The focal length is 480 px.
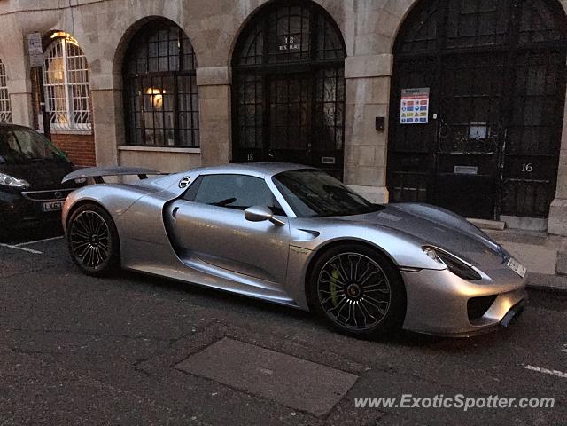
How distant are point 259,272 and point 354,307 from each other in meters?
0.95

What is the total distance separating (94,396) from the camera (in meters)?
2.92

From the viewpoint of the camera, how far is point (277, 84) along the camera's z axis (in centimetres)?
1006

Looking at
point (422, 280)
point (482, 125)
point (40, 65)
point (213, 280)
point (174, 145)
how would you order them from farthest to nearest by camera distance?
point (174, 145) → point (40, 65) → point (482, 125) → point (213, 280) → point (422, 280)

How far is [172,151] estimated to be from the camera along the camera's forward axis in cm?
1164

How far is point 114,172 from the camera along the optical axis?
5.73 m

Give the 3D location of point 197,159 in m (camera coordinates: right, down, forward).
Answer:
(-2.04, -1.27, 11.35)

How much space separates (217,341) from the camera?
3.74 m

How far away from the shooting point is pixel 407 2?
8273mm

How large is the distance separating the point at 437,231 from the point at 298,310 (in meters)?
1.43

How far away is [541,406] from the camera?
292 cm

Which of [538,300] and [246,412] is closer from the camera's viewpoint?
[246,412]

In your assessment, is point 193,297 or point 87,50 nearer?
point 193,297

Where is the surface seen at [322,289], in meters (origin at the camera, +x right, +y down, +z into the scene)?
(0.32, 0.63, 3.93)

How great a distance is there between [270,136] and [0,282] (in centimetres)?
628

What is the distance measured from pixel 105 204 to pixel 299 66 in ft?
18.8

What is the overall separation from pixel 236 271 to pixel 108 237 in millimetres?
1663

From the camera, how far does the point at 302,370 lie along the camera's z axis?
328 cm

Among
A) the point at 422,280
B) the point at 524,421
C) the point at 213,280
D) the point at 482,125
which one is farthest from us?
the point at 482,125

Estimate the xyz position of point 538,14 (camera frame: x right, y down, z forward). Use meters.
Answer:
(3.98, -3.09, 7.50)

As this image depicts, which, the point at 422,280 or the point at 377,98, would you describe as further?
the point at 377,98

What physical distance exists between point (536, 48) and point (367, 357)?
634cm

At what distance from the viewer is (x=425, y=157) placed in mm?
8531
